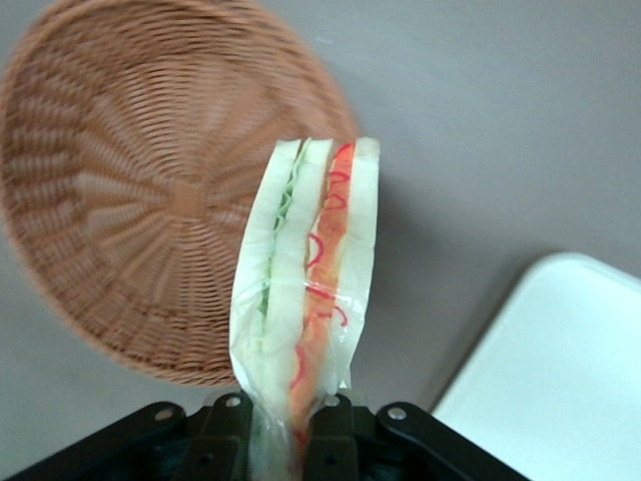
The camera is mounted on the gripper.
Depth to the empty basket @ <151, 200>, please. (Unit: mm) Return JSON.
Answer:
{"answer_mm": 326}
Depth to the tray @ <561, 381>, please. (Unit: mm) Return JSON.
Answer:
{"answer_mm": 318}
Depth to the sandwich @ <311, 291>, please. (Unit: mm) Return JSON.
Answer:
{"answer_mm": 131}
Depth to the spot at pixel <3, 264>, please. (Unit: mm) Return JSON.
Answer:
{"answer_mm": 384}
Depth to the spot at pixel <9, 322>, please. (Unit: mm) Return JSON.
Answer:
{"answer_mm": 404}
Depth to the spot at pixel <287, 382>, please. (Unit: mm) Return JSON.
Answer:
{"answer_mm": 117}
